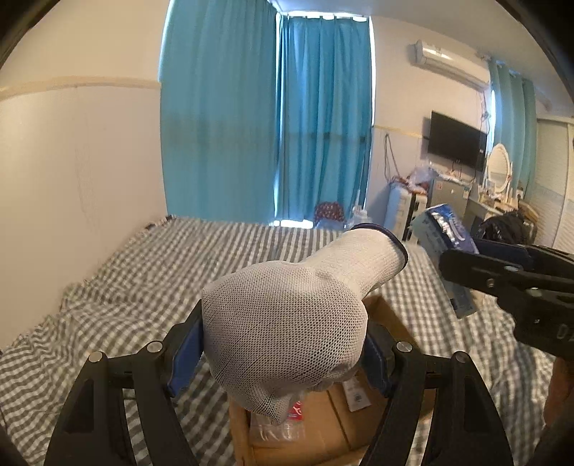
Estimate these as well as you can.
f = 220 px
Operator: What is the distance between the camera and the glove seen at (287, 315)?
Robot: About 3.0 in
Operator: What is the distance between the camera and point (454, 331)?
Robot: About 11.5 in
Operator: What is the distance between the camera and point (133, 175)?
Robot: About 20.7 in
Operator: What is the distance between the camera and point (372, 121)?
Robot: About 68.8 in
